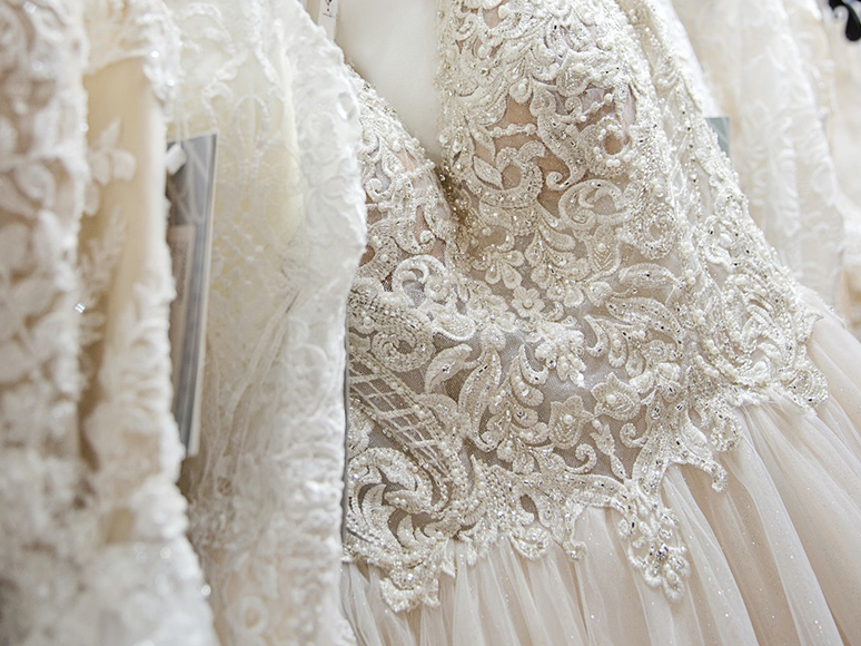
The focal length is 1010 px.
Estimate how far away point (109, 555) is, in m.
0.507
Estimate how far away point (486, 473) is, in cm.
83.0
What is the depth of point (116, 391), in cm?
52.3
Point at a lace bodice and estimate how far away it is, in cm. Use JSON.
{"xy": [273, 303], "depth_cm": 66.1}
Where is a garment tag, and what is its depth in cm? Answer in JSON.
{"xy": [189, 274], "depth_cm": 59.7}
